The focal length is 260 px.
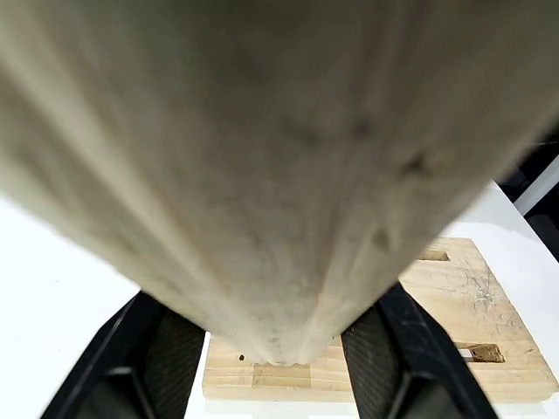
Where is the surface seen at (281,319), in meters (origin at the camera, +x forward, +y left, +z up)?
(0.068, -0.001, -0.023)

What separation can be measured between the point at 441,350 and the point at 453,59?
5.3 centimetres

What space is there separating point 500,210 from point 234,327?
1.292ft

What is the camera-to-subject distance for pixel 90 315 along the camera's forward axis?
8.01 inches

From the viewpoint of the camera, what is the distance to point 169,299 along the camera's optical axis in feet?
0.210

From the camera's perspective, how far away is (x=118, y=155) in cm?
3.5

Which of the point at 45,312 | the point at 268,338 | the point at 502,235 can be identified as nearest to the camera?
the point at 268,338

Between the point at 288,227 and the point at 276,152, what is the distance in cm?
1.4

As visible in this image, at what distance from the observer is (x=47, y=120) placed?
3.1 centimetres

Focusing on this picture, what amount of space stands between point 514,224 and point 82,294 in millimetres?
457

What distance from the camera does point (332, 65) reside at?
0.029 m

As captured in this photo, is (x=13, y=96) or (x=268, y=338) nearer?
(x=13, y=96)

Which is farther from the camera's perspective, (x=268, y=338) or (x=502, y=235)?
(x=502, y=235)

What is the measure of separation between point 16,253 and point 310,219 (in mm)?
301

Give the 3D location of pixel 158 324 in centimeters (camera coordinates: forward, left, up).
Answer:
(6.0, 2.7, -2.2)

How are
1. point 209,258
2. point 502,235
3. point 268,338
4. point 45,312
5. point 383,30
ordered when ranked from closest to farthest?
point 383,30
point 209,258
point 268,338
point 45,312
point 502,235

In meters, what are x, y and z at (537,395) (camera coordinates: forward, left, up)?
(0.148, -0.147, -0.095)

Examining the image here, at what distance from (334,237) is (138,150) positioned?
0.032m

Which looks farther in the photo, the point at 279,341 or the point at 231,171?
the point at 279,341

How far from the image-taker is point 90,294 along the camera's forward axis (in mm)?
214

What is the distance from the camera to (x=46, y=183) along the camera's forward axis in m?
0.038

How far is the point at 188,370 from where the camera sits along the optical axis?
0.072 metres

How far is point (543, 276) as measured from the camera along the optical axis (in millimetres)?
273
